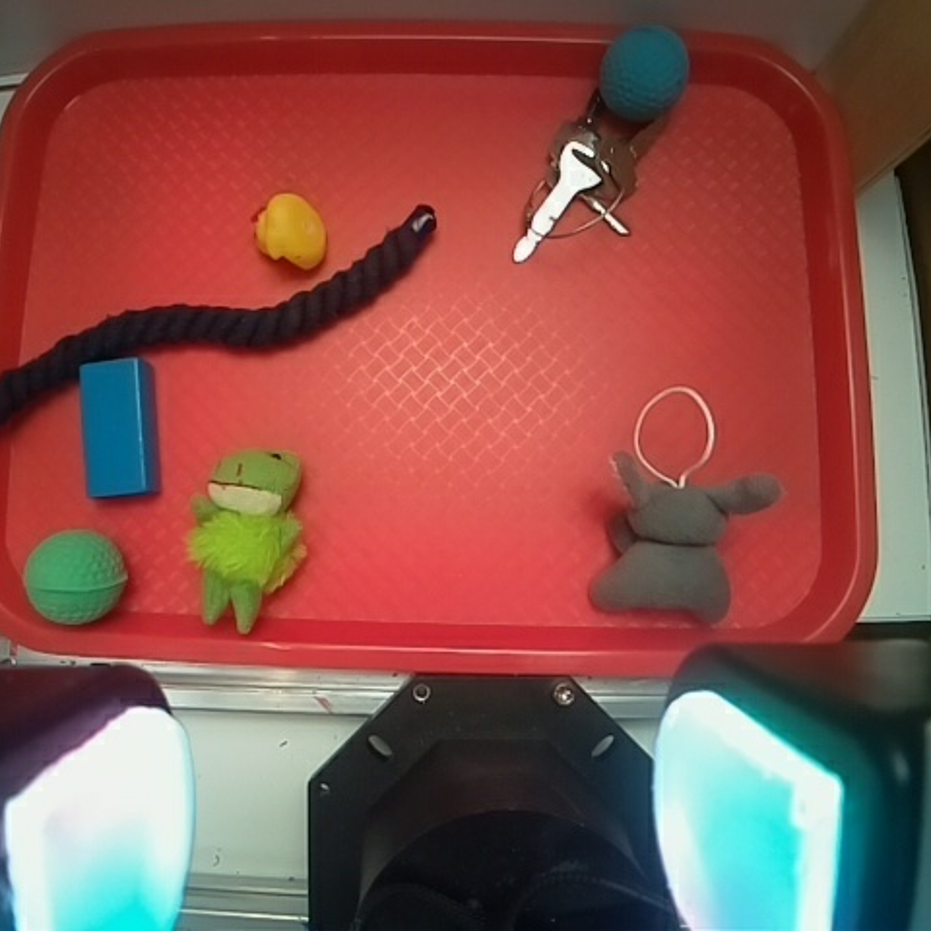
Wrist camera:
The physical width of the block comes out to 3.3cm.
The real-world length of the block comes to approximately 6.3cm.
Measured point to point, the plush toy at x=251, y=534 and the green ball at x=74, y=575 are 7.7cm apart.
The width of the green ball is 4.2cm.
